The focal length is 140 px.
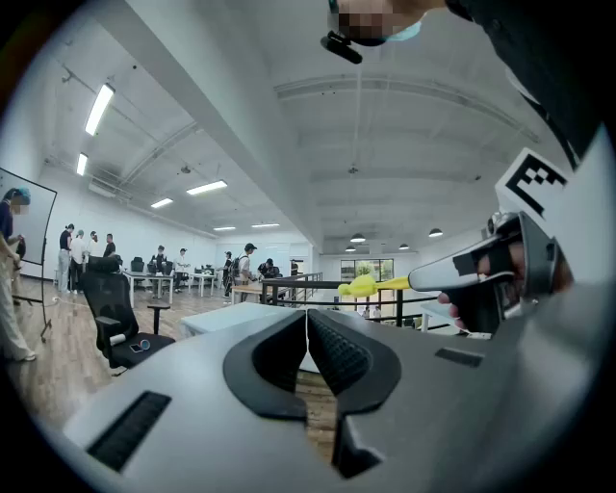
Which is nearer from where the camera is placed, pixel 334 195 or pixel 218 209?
pixel 334 195

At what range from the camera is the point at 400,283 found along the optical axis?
0.159 meters

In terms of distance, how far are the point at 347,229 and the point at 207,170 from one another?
601.7 cm

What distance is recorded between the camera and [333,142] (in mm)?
2568

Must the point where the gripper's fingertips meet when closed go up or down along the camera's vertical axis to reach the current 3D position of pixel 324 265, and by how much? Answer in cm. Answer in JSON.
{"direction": "down", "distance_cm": 109.1}

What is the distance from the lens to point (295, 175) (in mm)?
2526

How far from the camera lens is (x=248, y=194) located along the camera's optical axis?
447.4 cm

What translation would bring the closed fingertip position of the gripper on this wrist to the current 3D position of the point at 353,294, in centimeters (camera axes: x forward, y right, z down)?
(8.9, 6.3, 2.5)

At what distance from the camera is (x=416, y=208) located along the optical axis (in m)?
4.827

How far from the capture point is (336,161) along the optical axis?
312.3cm

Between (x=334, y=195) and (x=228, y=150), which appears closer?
(x=228, y=150)

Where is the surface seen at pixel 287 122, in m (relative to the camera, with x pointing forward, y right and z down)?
(1.997, -0.304, -1.964)

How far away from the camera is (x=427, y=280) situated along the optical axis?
117 millimetres

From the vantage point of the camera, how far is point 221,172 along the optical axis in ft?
10.635

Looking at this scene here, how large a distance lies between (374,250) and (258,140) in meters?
6.536

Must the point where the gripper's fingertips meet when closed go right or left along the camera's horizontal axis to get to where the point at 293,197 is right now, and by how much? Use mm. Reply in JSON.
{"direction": "left", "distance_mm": 226}

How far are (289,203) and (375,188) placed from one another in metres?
3.136

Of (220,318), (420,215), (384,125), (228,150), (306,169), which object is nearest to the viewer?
(220,318)

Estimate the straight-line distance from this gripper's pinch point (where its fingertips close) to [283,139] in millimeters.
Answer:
2408

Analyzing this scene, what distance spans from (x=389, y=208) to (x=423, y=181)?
1739 millimetres

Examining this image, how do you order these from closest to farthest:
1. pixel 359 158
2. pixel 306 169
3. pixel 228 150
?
pixel 228 150, pixel 359 158, pixel 306 169

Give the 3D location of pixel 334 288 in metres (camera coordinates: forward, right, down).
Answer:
(1.468, 0.304, 0.503)

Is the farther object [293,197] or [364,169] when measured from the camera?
[364,169]

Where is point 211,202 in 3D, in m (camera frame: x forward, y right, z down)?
(4.692, -3.480, -1.411)

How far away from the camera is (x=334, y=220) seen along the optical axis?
20.891ft

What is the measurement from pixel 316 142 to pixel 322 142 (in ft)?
0.443

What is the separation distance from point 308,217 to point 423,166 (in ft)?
10.908
